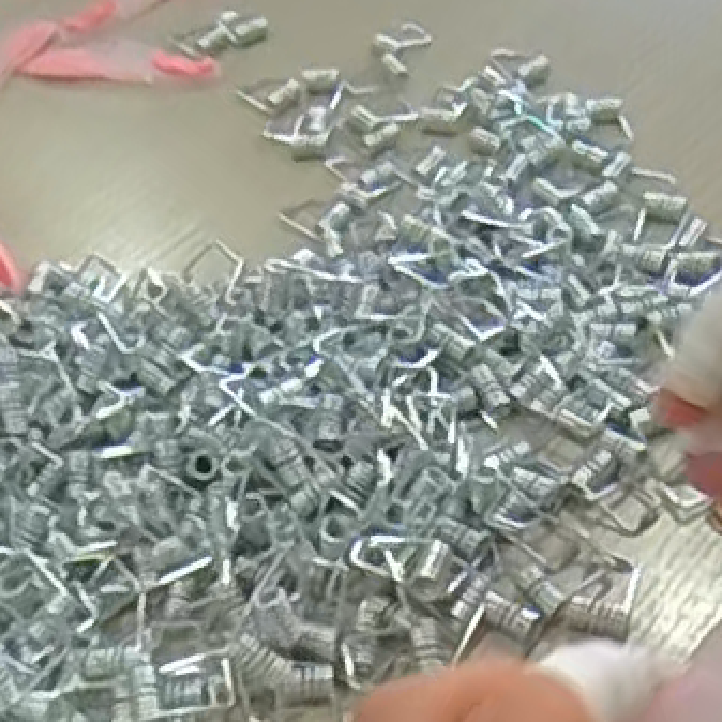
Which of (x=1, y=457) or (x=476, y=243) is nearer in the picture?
(x=1, y=457)

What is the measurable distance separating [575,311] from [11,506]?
163mm

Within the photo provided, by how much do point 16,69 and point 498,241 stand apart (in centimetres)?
22.1

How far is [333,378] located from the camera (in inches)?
12.93

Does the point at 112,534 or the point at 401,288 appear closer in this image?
the point at 112,534

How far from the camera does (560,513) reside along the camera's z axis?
1.034 ft

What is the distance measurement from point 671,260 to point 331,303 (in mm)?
103

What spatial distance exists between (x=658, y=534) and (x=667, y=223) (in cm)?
11.8

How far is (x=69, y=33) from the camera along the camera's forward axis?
494 millimetres

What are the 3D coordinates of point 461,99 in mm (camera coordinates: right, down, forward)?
(36, -93, 434)

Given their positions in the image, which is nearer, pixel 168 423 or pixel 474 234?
pixel 168 423

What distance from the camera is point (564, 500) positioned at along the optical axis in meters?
0.316

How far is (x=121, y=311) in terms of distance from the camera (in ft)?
1.225

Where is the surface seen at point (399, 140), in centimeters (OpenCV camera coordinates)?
(1.4, -7.8, 43.1)

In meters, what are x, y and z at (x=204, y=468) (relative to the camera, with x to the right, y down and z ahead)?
(-0.041, 0.028, 0.326)

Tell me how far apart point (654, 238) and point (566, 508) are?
10.7 centimetres

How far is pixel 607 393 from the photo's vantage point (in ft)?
1.092

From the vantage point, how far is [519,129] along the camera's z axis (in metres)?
0.417

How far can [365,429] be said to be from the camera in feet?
1.050

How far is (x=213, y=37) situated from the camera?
0.482m

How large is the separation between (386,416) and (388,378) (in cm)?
1.4
